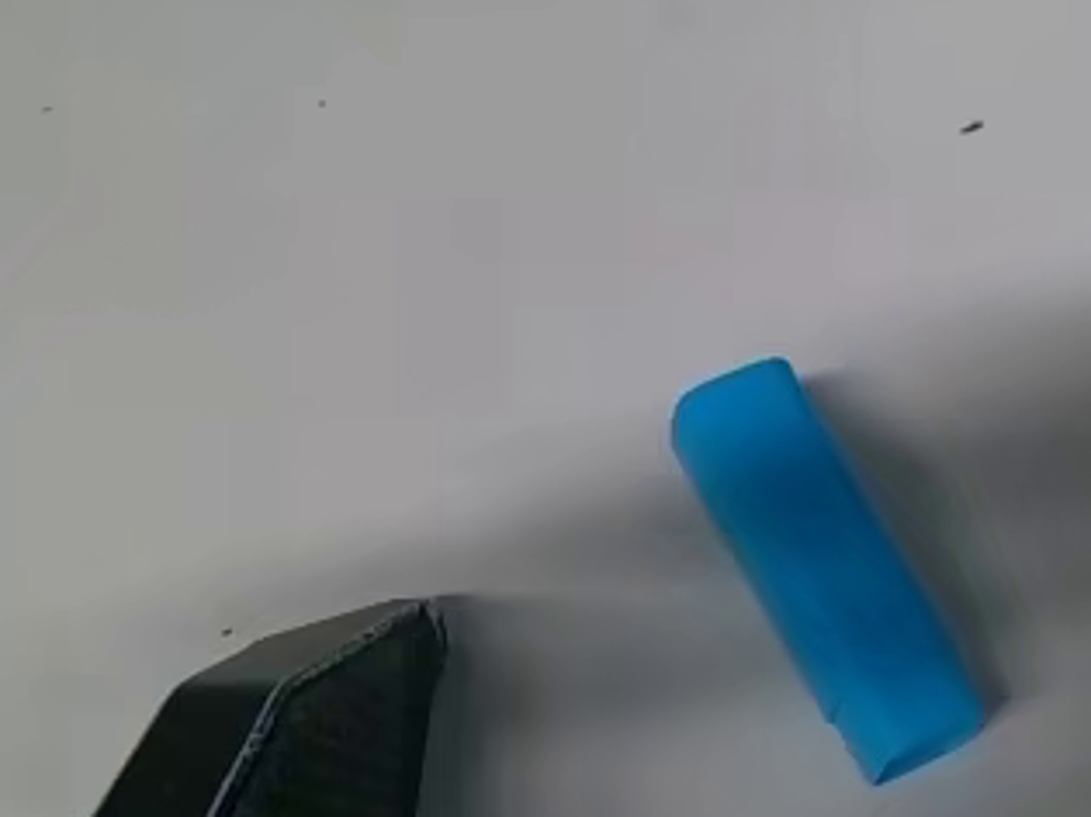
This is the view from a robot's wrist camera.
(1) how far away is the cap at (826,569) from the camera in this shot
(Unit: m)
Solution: 0.103 m
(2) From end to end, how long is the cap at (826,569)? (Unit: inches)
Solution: 1.3 in
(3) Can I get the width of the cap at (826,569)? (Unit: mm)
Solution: 11 mm
